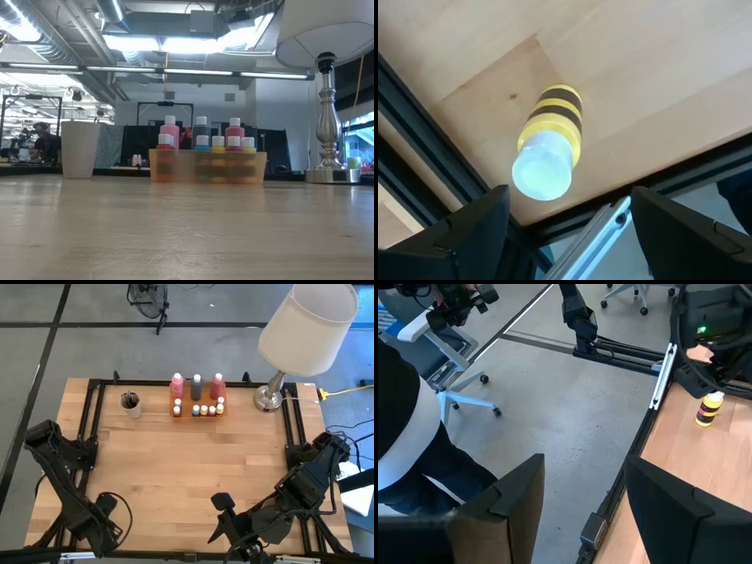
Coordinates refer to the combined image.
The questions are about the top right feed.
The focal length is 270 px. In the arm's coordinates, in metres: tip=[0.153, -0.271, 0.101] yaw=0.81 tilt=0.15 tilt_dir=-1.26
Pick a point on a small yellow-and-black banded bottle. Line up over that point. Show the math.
Small yellow-and-black banded bottle: pixel (548, 146)
Spot straight below the gripper: (569, 181)
Gap right in the picture ≈ -0.010 m
Gap up in the picture ≈ 0.013 m
Picture right, in the arm's axes = (cos(yaw), sin(yaw)) = (cos(0.81), sin(0.81)) = (0.689, 0.724)
Picture up, in the arm's axes = (-sin(yaw), cos(yaw)) = (-0.724, 0.689)
Move = gap right · picture right + gap up · picture up = -0.010 · (0.689, 0.724) + 0.013 · (-0.724, 0.689) = (-0.016, 0.002) m
Target = tip + move = (0.153, -0.271) + (-0.016, 0.002) = (0.137, -0.269) m
Length of the move = √((-0.016)² + 0.002²) = 0.016 m
Lined up before the move (within 0.02 m)? 0.016 < 0.02, so yes
